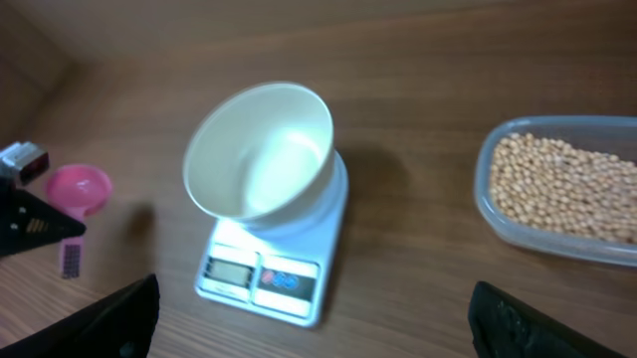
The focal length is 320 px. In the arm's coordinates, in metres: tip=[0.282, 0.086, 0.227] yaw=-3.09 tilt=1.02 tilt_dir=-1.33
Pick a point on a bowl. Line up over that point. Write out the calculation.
Bowl: pixel (598, 133)
Going straight down, the gripper lands at: (395, 353)
Error right in the image ≈ 0.193 m
Error up in the image ≈ 0.154 m
Image right, in the arm's axes = (cos(yaw), sin(yaw)) = (cos(-3.09), sin(-3.09)) = (-0.999, -0.052)
Image up, in the arm's axes = (-sin(yaw), cos(yaw)) = (0.052, -0.999)
Move = error right × image right + error up × image up = 0.193 × (-0.999, -0.052) + 0.154 × (0.052, -0.999) = (-0.185, -0.164) m
New position = tip + move = (0.282, 0.086) + (-0.185, -0.164) = (0.097, -0.078) m
Distance to move = √((-0.185)² + (-0.164)²) = 0.247 m
Lined up to begin with (within 0.02 m)? 0.247 ≥ 0.02, so no
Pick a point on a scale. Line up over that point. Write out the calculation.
Scale: pixel (264, 268)
Going straight down, the gripper lands at: (395, 353)
Error right in the image ≈ -0.128 m
Error up in the image ≈ 0.082 m
Image right, in the arm's axes = (cos(yaw), sin(yaw)) = (cos(-3.09), sin(-3.09)) = (-0.999, -0.052)
Image up, in the arm's axes = (-sin(yaw), cos(yaw)) = (0.052, -0.999)
Move = error right × image right + error up × image up = -0.128 × (-0.999, -0.052) + 0.082 × (0.052, -0.999) = (0.132, -0.075) m
New position = tip + move = (0.282, 0.086) + (0.132, -0.075) = (0.414, 0.011) m
Distance to move = √(0.132² + (-0.075)²) = 0.152 m
Lined up to begin with (within 0.02 m)? 0.152 ≥ 0.02, so no
